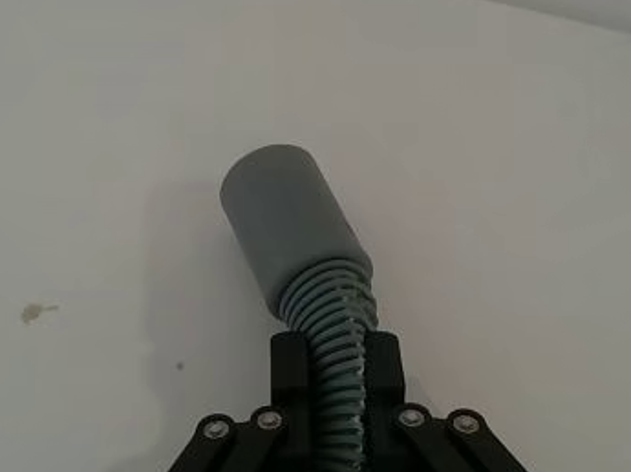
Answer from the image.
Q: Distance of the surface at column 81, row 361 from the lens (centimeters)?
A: 18.7 cm
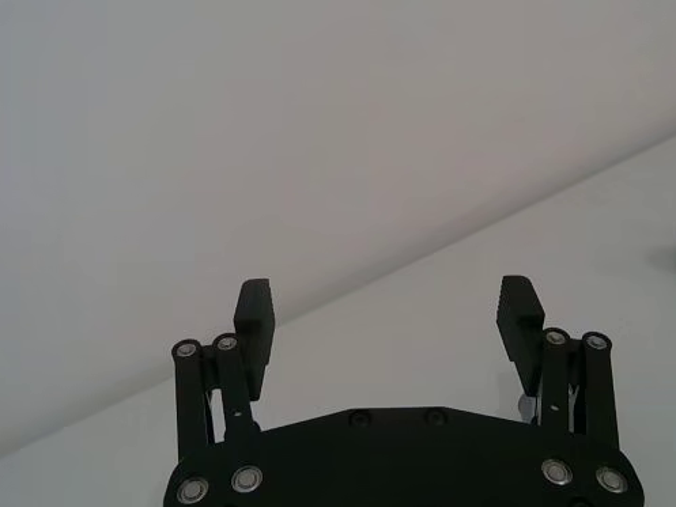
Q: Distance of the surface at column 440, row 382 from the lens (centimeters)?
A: 28.6 cm
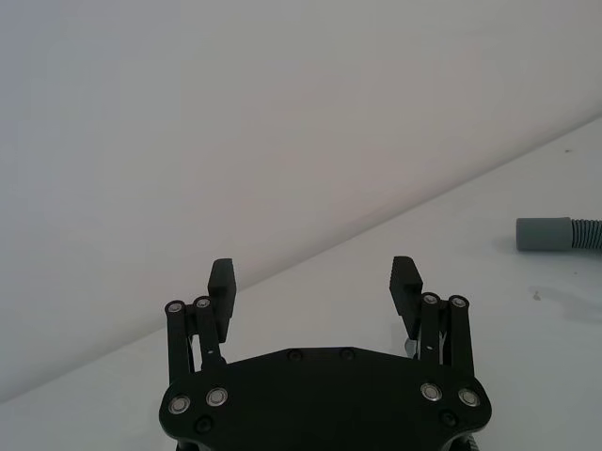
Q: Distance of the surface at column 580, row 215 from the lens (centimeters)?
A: 38.2 cm
